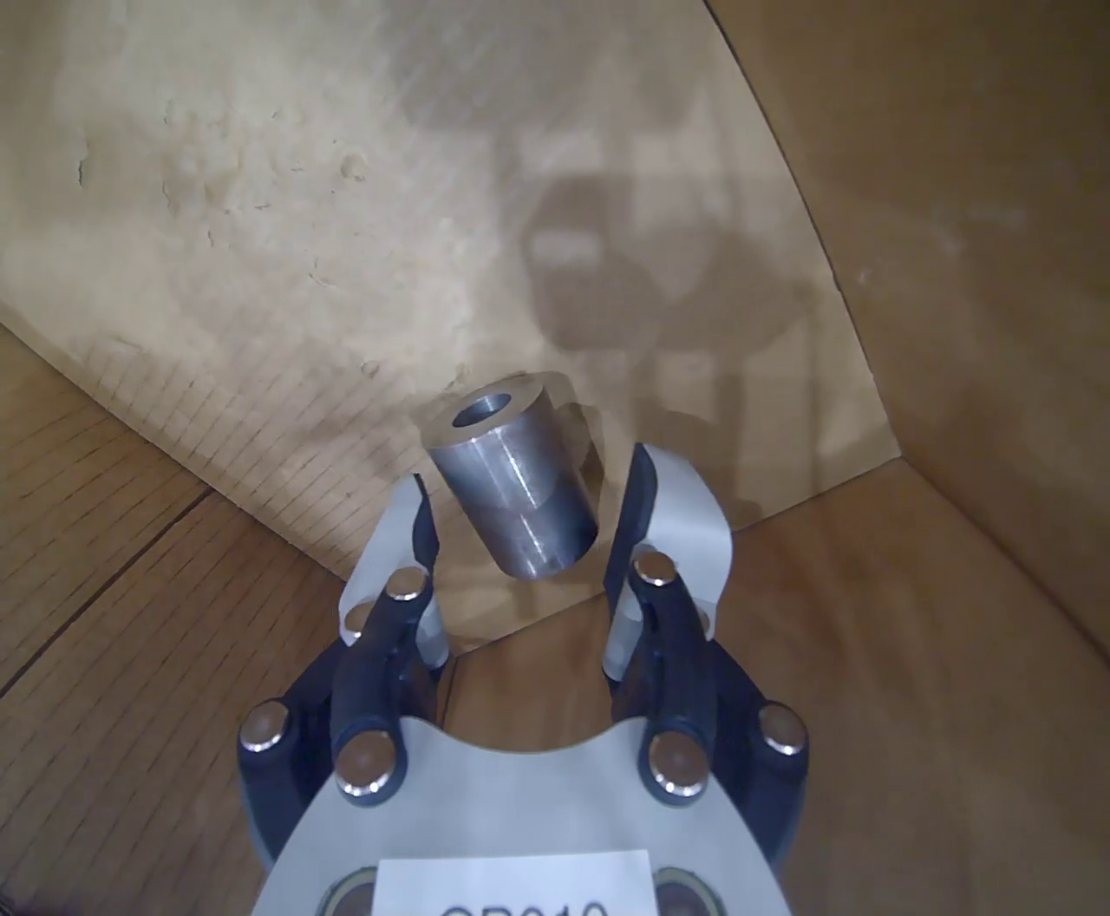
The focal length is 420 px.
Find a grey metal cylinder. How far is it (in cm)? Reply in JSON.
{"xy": [509, 461], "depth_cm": 10.7}
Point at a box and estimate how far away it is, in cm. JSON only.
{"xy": [261, 216], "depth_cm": 11.0}
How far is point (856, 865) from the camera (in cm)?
7.9
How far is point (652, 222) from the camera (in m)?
0.11
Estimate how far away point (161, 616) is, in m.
0.13
